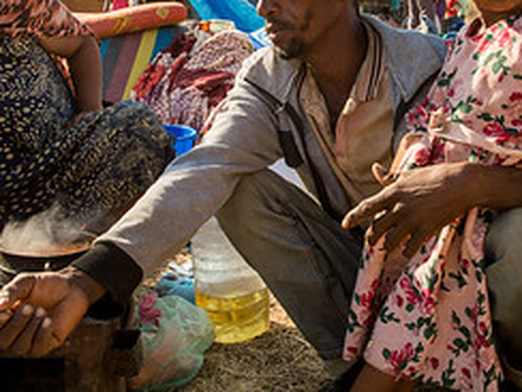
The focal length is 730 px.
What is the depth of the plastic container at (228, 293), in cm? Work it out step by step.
Edge pixels: (229, 243), (229, 345)
Physical size ≈ 37.1 cm
Apparent size = 345 − 243 = 102 px
Depth = focal length × physical size / apparent size = 730 × 37.1 / 102 = 265.5 cm
